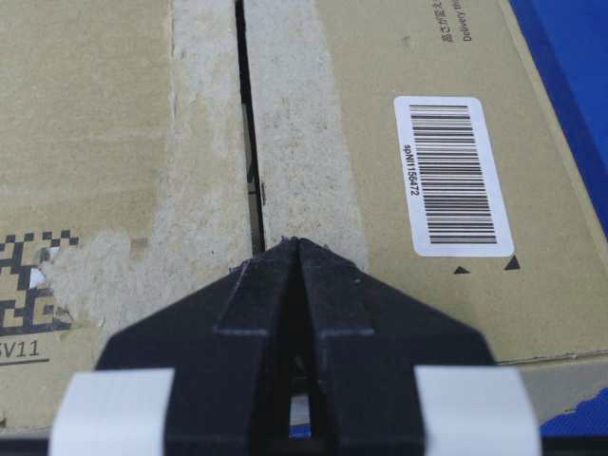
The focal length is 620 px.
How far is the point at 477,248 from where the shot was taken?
0.163m

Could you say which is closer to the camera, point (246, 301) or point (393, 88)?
point (246, 301)

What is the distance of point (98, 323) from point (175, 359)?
68mm

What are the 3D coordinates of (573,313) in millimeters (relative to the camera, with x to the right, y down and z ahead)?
(69, 19, 156)

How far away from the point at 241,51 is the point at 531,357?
4.94 inches

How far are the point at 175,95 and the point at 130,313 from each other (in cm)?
6.9

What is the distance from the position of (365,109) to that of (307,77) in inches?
0.83

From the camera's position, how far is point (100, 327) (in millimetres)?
149

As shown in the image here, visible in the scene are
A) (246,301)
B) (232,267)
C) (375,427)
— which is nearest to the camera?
(375,427)

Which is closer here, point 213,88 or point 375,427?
point 375,427

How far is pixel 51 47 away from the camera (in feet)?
0.629

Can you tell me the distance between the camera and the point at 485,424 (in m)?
0.077

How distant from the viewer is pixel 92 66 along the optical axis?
0.619 feet

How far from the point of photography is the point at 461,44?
0.198 metres

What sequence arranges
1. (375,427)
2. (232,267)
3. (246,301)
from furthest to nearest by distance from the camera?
(232,267)
(246,301)
(375,427)

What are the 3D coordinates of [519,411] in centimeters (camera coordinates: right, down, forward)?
(2.8, 2.2, 7.8)

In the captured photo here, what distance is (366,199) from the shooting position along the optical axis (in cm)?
16.9

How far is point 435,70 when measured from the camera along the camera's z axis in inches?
7.55

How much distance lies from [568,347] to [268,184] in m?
0.087

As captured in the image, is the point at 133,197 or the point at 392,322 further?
the point at 133,197

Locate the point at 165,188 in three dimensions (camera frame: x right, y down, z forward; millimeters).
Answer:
(-37, -13, 169)

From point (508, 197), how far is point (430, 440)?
0.110 m

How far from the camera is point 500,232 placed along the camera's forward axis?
0.545ft
